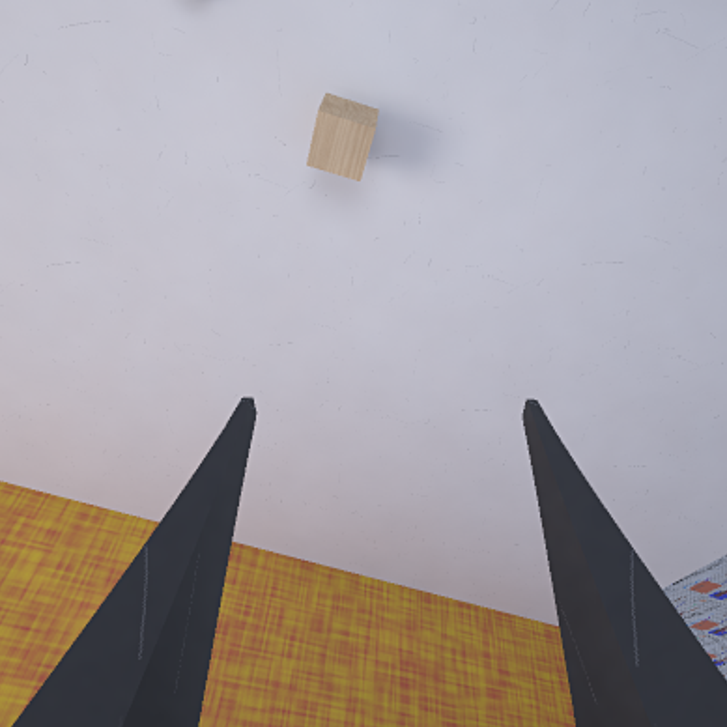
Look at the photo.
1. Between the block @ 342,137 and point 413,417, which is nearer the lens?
block @ 342,137
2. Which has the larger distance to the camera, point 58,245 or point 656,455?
point 656,455
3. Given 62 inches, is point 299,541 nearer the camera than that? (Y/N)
Y.
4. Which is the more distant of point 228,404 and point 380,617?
point 380,617
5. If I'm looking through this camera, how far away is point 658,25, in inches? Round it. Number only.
10
